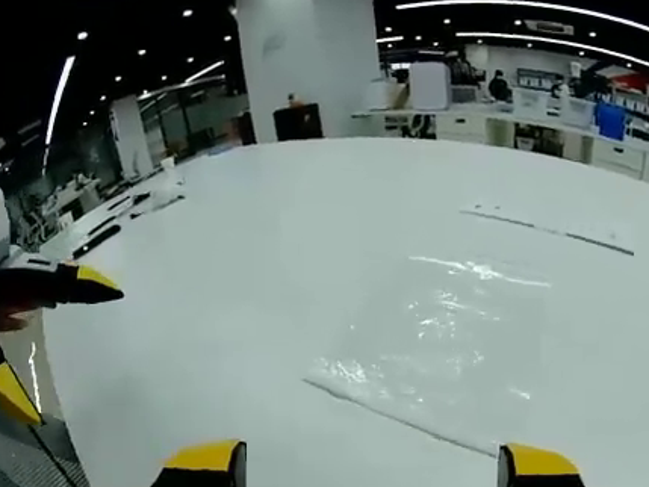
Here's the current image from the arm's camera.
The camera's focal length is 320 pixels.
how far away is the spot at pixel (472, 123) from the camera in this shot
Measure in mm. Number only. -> 1936
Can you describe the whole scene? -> A large white tabletop fills most of the view, with a shiny, transparent bag lying flat on it and yellow-and-black gripper tips at the edges of the photo. Behind it is a big indoor workspace with a dark ceiling, bright strip lights and a pale pillar. A long counter at the back right holds assorted items, including something bright blue.
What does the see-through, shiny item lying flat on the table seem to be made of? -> It seems to be made of thin, clear plastic.
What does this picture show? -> It shows a wide white table with a clear plastic bag lying flat on it, seen from a robot or hand-held gripper in a large indoor workspace.
